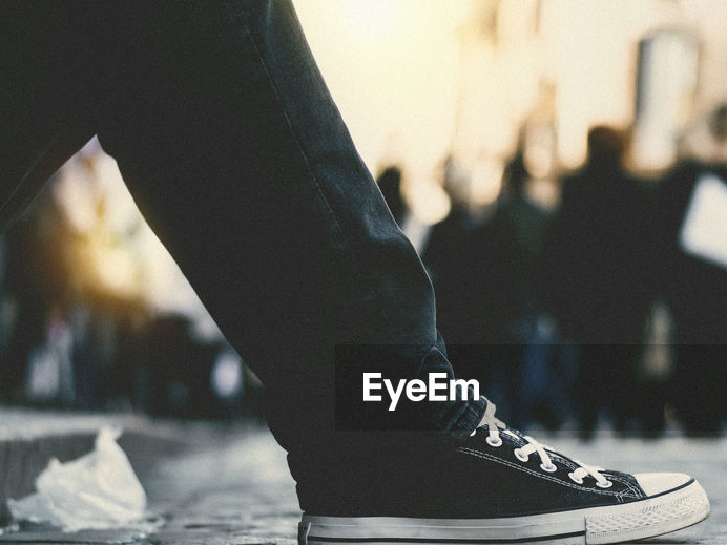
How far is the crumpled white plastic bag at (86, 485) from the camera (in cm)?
289.5
